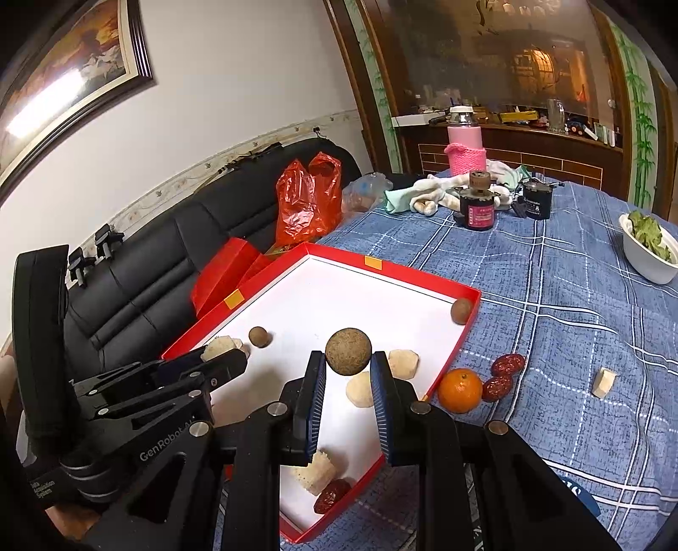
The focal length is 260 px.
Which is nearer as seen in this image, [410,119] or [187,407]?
[187,407]

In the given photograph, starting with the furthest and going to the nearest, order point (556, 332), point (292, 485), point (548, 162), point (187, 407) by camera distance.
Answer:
point (548, 162) > point (556, 332) > point (292, 485) > point (187, 407)

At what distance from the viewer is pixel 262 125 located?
1.207 m

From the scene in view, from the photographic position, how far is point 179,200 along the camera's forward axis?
1056 millimetres

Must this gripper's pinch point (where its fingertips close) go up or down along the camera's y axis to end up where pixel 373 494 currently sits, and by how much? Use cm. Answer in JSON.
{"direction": "down", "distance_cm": 10.4}

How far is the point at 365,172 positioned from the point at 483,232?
5.275 ft

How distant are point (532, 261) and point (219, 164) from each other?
54.87 inches

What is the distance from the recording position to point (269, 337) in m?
0.281

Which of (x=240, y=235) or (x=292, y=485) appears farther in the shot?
(x=240, y=235)

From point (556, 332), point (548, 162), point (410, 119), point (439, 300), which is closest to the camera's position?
point (556, 332)

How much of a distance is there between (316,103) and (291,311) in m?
1.628

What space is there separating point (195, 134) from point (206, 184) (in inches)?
11.42

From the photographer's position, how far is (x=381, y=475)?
151mm

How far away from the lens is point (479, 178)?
12.37 inches

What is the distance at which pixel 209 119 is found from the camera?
99.7 cm

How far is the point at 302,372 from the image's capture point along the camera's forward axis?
0.235 metres

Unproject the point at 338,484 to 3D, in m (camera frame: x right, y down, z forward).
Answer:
(-0.005, 0.131, 0.142)

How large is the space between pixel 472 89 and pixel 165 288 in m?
1.738

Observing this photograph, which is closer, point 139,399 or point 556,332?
point 139,399

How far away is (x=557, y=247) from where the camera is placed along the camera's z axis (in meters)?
0.276

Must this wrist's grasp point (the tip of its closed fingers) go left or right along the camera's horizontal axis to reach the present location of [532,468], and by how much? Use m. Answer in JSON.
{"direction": "right", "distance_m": 0.048}

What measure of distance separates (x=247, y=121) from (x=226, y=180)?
414 mm

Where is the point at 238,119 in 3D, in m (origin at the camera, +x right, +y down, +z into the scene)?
(-0.584, -0.935, 1.107)

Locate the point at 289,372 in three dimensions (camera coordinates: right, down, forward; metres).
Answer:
(-0.054, 0.077, 0.238)

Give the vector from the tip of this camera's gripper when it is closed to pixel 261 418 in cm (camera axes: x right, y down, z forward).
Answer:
(-2.7, 0.3, -5.8)

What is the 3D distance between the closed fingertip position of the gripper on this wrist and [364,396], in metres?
0.076

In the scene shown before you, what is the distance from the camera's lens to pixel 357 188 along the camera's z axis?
1.100m
